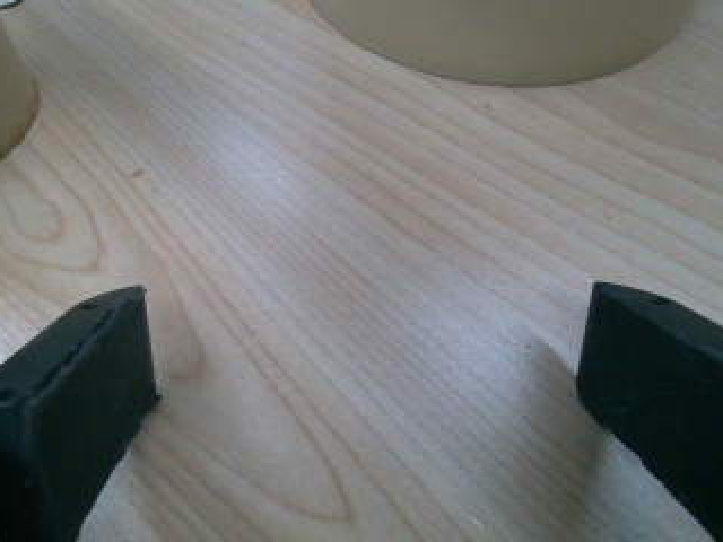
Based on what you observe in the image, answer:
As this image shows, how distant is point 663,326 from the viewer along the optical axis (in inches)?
2.87

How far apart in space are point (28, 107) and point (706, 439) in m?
0.16

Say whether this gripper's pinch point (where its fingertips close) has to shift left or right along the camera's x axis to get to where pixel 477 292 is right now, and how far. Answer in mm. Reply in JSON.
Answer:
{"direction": "right", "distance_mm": 26}

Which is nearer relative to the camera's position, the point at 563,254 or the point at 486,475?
the point at 486,475

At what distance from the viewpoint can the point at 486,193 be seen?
0.12 m

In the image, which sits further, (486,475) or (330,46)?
(330,46)

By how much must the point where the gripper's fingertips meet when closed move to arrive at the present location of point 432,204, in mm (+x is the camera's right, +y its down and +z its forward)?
(17, -25, 8)

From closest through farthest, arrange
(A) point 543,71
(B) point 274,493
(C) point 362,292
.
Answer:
(B) point 274,493 < (C) point 362,292 < (A) point 543,71

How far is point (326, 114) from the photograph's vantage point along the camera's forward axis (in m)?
0.13

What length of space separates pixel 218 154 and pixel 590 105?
0.10 metres

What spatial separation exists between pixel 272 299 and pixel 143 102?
0.07 meters

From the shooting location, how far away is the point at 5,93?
11.4 centimetres

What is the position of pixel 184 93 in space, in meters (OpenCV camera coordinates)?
(-0.050, -0.050, 0.134)

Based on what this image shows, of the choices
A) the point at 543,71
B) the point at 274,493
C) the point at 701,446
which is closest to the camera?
the point at 701,446

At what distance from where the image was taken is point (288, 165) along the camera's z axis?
0.406 feet

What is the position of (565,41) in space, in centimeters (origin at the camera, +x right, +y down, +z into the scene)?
(5.3, -6.0, 13.2)

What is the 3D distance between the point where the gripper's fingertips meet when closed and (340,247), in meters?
0.01

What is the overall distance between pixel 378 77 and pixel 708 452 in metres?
0.12

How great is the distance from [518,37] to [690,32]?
0.07 metres

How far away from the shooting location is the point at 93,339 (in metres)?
0.07

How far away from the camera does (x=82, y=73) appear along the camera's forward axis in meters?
0.14

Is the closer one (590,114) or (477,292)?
(477,292)

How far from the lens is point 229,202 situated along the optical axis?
117 mm

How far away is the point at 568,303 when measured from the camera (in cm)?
11.1

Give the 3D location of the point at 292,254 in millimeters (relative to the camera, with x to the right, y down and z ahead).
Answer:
(-16, -4, 112)

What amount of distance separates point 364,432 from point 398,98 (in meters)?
0.09

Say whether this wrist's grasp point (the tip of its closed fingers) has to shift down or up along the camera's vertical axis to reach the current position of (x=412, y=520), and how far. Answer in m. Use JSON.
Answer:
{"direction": "down", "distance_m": 0.036}
